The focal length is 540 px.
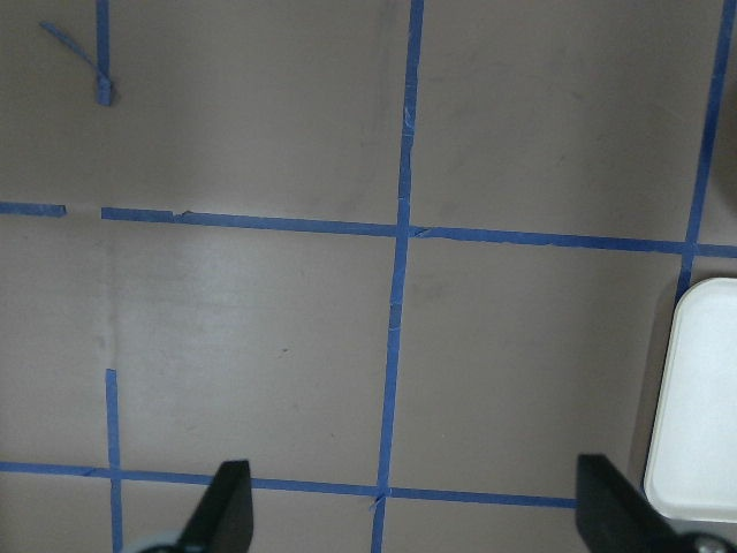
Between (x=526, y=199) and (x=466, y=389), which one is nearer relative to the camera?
(x=526, y=199)

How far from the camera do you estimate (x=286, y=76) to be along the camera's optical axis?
0.422 metres

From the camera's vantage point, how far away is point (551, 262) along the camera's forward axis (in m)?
0.448

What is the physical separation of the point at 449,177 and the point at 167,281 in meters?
0.252

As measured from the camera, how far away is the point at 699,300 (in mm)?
449

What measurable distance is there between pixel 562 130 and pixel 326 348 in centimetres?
26.5

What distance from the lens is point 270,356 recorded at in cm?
46.8

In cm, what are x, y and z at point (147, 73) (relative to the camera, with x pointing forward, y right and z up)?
(42.2, -17.6, 16.1)

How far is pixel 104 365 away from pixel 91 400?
0.036 metres

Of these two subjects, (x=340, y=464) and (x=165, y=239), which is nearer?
(x=165, y=239)

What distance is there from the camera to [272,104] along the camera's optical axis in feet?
1.398

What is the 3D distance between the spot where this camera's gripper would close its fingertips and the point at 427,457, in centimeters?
34.5

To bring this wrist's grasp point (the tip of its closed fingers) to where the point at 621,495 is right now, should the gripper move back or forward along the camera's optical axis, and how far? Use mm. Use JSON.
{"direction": "back", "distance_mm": 39}

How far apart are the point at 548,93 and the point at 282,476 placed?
0.401 m

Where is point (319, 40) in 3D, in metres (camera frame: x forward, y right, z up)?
(0.416, -0.040, 0.183)

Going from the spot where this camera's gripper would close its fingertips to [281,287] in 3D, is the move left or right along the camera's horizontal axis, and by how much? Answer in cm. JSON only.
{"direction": "left", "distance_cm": 8.8}

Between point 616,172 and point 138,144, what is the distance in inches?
15.23

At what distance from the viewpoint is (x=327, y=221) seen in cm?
44.4

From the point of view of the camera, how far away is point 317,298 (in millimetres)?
457

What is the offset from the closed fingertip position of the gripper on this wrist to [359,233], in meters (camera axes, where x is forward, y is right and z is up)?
(0.286, -0.021, 0.094)

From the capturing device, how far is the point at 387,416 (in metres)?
0.478

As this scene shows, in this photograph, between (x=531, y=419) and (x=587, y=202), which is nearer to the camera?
(x=587, y=202)

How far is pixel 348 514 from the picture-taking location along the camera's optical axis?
19.60 inches

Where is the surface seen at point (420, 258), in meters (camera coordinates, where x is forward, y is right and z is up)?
(0.449, 0.042, 0.015)

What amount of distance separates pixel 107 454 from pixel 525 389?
0.383 meters
